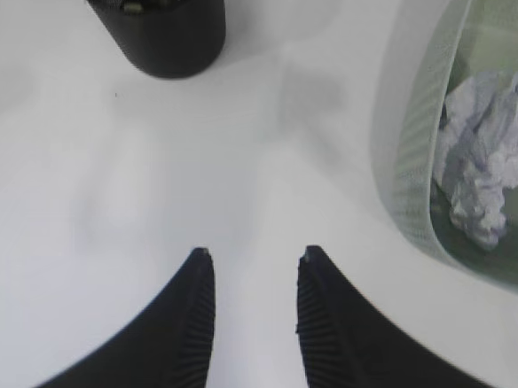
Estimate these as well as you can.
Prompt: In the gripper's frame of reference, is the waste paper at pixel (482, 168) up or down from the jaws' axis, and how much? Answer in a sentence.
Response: The TCP, moving up or down in the tool frame to center on the waste paper at pixel (482, 168), needs to go 3.8 centimeters down.

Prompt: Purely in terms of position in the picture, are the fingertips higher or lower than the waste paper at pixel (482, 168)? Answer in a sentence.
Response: The fingertips are lower in the picture.

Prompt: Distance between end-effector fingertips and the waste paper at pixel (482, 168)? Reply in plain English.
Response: Straight-line range from the fingertips to the waste paper at pixel (482, 168): 20.3 centimeters.

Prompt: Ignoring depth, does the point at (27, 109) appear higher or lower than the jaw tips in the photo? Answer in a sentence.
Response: The point at (27, 109) is higher in the photo.

